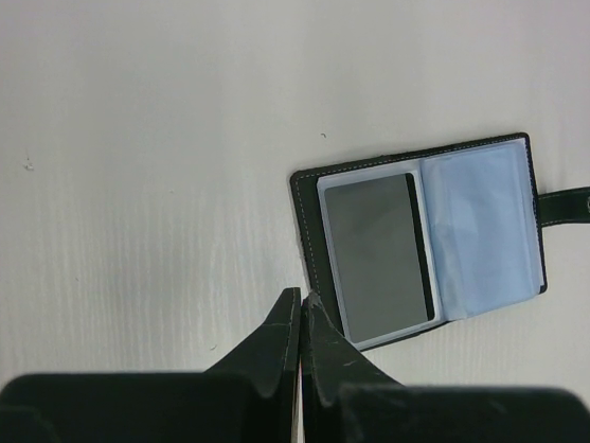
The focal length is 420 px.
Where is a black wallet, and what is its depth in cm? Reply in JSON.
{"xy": [422, 241], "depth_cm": 23.1}
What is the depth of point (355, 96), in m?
0.222
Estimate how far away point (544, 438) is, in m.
0.031
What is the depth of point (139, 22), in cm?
18.8
